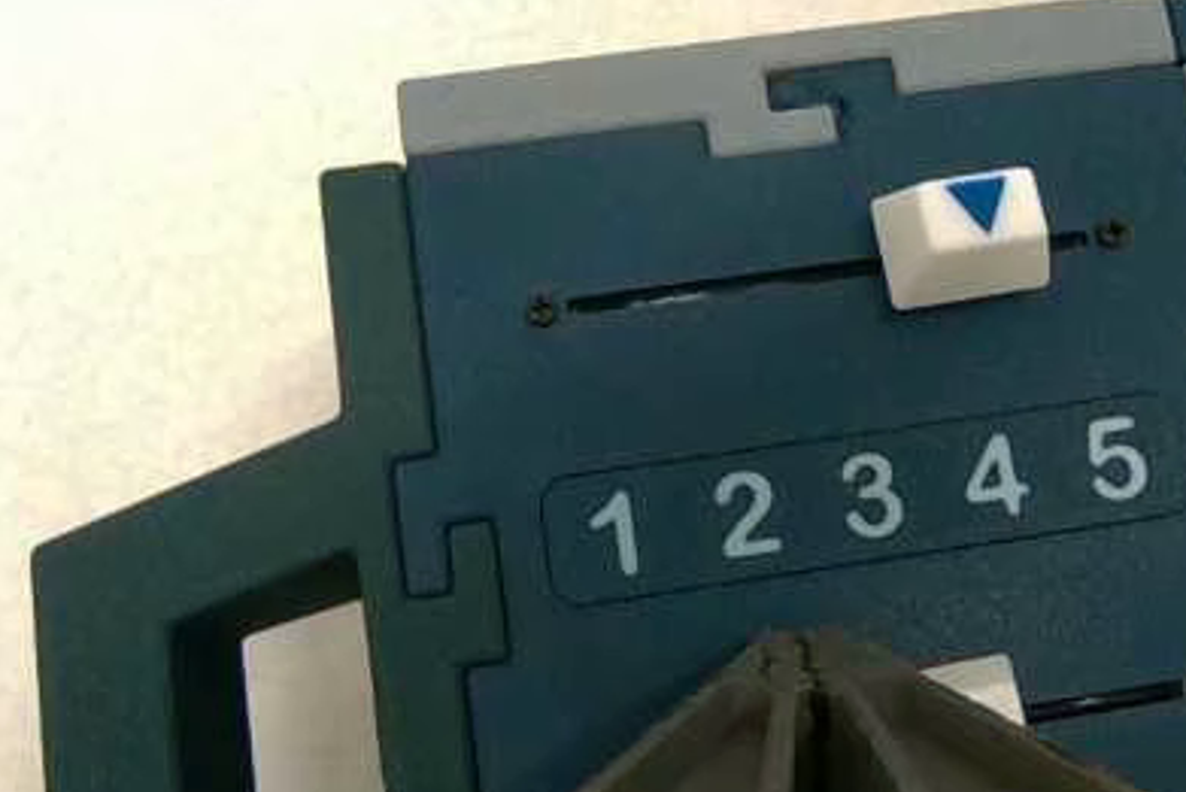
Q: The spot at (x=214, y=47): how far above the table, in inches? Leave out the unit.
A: 0.0
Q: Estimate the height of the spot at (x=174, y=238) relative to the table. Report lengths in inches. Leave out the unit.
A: 0.0
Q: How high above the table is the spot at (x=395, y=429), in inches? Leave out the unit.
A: 3.5
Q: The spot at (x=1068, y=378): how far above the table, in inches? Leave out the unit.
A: 3.5
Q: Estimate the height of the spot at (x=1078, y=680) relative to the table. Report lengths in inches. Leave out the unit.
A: 3.5
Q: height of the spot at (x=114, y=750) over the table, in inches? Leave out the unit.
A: 3.5
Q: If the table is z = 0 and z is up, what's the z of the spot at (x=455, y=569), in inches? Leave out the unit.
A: 3.5
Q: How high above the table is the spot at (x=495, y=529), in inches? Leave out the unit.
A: 3.5
